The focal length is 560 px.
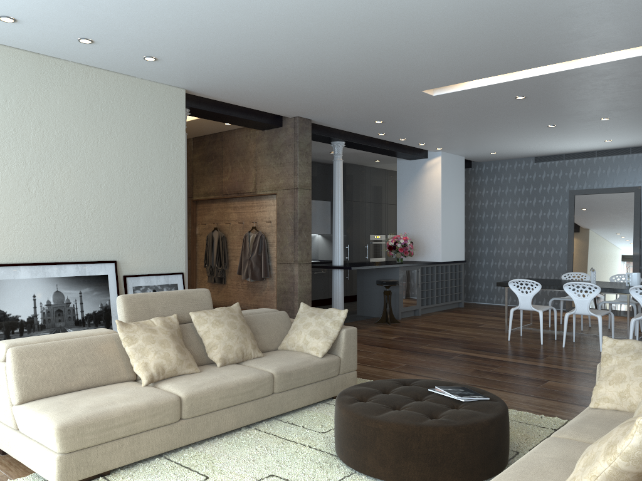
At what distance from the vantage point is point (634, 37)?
14.9 ft

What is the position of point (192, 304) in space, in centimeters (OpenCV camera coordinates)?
(-101, 50, 437)

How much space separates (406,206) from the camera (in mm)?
10844

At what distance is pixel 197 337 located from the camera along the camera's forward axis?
4.25 meters

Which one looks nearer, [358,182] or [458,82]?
[458,82]

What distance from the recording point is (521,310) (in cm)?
774

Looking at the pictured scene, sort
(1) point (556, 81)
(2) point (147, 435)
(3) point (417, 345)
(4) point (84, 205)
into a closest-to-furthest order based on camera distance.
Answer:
(2) point (147, 435)
(4) point (84, 205)
(1) point (556, 81)
(3) point (417, 345)

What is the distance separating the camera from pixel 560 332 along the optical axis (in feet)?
26.2

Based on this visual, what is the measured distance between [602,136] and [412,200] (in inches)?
135

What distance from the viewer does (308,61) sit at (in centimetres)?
514

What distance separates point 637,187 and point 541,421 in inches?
290

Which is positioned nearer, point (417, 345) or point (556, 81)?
point (556, 81)

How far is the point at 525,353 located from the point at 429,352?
3.72ft

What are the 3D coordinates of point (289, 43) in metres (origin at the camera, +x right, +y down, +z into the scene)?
(-0.27, -1.66, 4.68)

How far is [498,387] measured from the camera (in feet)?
16.6

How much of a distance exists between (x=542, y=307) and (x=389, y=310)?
240 cm

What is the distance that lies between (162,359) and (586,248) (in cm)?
887

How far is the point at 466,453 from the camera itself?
9.66 feet

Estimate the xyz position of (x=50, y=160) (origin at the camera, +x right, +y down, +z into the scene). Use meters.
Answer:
(-2.44, -0.73, 5.01)

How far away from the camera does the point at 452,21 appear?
4216 millimetres

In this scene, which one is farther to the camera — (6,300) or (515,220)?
(515,220)

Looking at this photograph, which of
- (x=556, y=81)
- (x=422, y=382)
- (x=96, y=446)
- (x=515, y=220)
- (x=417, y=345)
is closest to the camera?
(x=96, y=446)

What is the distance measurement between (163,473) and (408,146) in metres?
7.90
